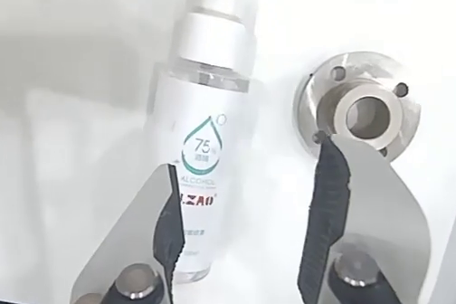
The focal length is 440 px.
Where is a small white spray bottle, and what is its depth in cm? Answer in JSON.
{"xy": [201, 90], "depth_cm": 18.4}
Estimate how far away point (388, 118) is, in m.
0.19
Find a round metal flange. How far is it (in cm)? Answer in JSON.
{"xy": [358, 93], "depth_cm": 19.2}
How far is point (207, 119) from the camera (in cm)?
18.7
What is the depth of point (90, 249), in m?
0.24
